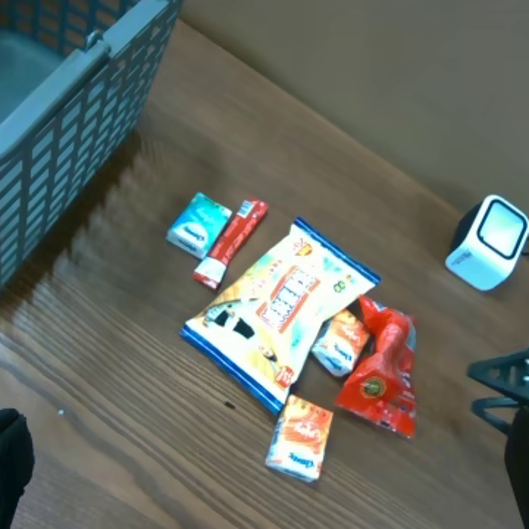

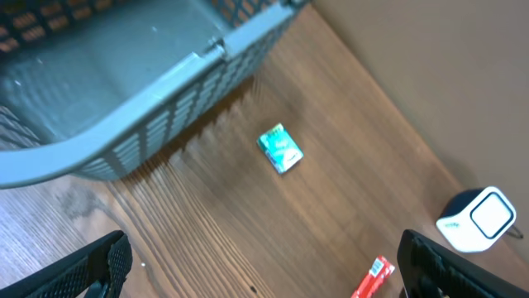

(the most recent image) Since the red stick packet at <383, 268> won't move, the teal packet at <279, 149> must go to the right in the image to meet it.
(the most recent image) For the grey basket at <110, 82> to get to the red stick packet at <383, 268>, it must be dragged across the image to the right.
